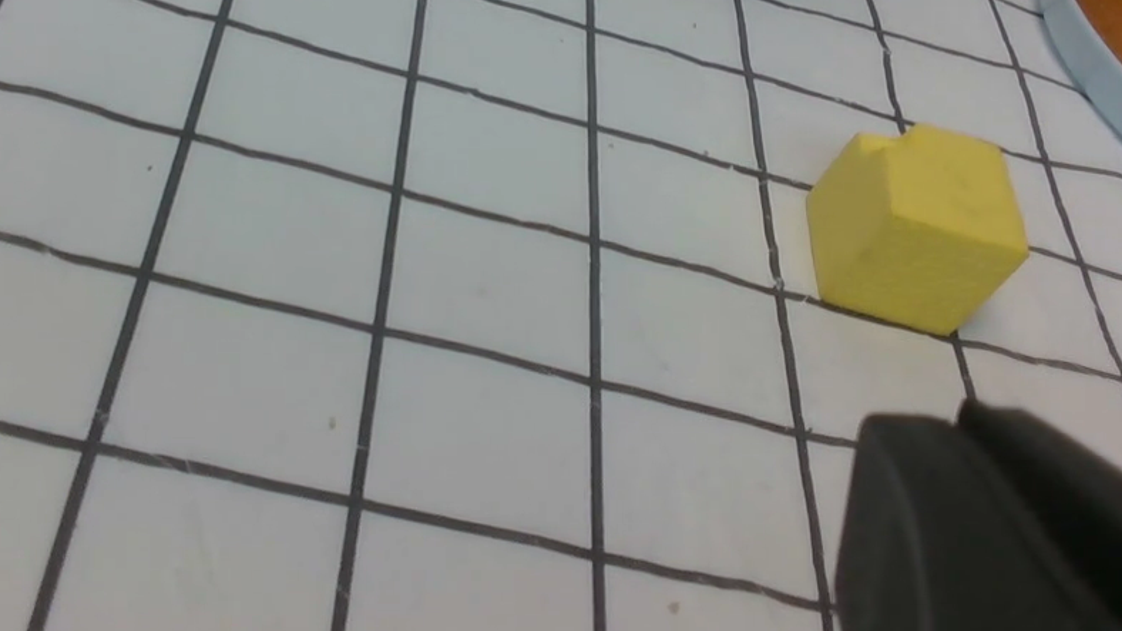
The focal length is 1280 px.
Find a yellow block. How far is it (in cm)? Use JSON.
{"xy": [914, 230], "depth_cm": 28.8}
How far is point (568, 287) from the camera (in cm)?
28.6
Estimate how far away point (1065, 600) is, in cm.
9.1
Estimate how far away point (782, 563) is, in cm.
25.4
